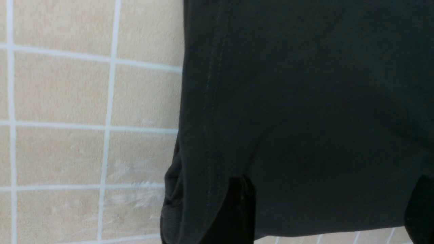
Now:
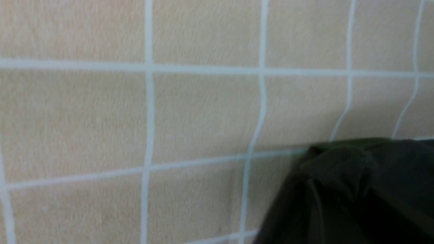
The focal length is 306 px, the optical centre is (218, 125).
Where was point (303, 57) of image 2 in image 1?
out of view
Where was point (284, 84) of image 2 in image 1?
out of view
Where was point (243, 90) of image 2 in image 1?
out of view
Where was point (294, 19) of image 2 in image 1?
out of view
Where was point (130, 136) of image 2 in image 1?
out of view
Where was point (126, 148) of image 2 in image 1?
out of view
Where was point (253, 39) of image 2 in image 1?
out of view
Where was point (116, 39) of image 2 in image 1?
out of view
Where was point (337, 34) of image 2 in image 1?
out of view
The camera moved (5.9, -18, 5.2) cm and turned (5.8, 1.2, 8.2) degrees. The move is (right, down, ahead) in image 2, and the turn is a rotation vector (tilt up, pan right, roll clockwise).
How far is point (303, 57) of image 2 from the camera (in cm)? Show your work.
Same point in image 1: out of view, so can't triangulate
Depth ≈ 13.5 cm
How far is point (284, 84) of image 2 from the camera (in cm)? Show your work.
Same point in image 1: out of view, so can't triangulate
Depth ≈ 13.5 cm
